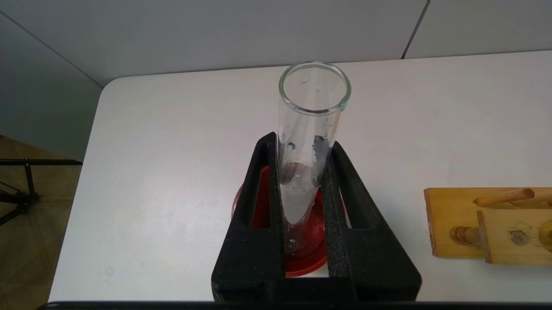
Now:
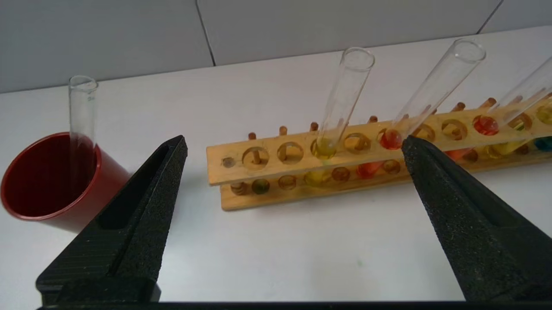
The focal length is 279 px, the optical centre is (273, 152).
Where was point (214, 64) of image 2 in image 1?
[403, 57]
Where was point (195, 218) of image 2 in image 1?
hidden
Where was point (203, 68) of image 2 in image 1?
[387, 62]
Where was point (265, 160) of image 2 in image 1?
out of view
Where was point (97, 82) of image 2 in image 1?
[260, 70]
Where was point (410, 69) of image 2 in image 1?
out of view
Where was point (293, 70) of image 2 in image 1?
[511, 74]
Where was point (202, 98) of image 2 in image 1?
[391, 103]
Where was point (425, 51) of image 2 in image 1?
out of view
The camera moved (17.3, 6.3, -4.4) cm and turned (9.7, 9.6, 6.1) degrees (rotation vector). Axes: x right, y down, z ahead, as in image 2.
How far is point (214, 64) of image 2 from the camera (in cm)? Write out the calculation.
Match in image 1: (403, 57)
Lens distortion: small
Corrected for the turn = (403, 57) rotated by (-9.7, -9.6, -6.1) degrees = (338, 102)
Shift in x = 338 - 214 = 124 px
Pixels from centre = 338 - 273 = 65 px
Depth = (focal length * move right - pixels from centre * move ahead) / shift = (279 * 17.3 - 65 * (-4.4)) / 124 = (4826.7 - (-286)) / 124 = 5112.7 / 124 = 41.2 cm
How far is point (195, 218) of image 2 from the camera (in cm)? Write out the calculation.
Match in image 1: hidden, so can't triangulate
Depth by eye ~ 30.7 cm
